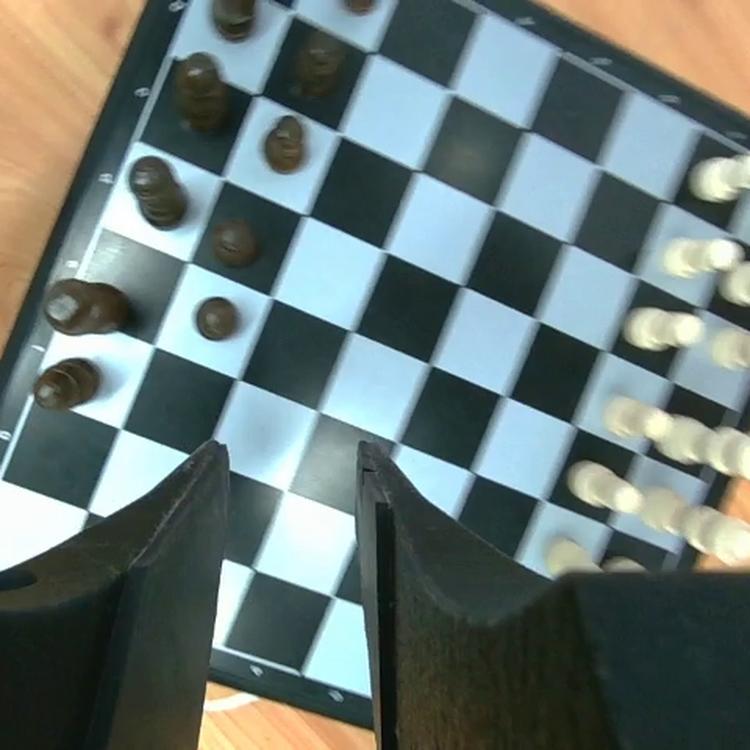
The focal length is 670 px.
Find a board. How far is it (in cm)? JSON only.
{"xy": [483, 203], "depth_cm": 24.9}
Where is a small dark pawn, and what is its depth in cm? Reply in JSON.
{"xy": [69, 383], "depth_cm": 20.0}
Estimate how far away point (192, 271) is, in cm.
23.5
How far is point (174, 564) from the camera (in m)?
0.087
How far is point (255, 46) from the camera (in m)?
0.233
